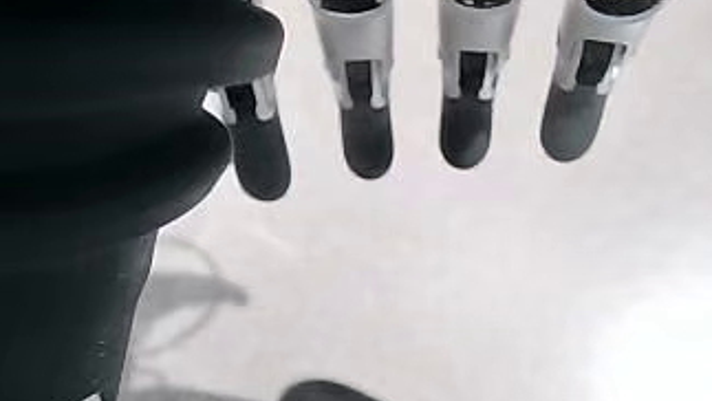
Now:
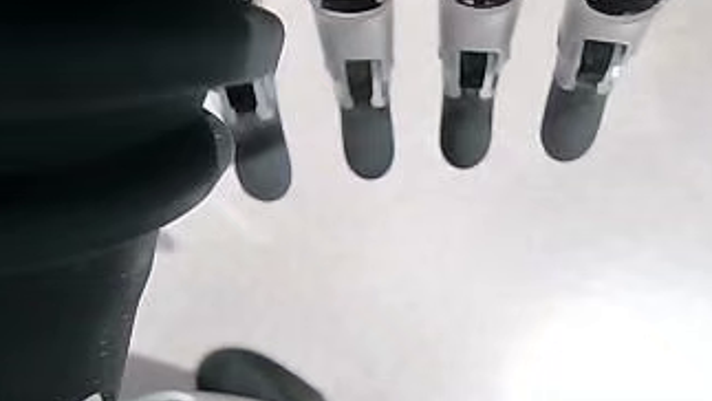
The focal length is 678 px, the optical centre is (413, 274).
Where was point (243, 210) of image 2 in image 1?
[300, 240]
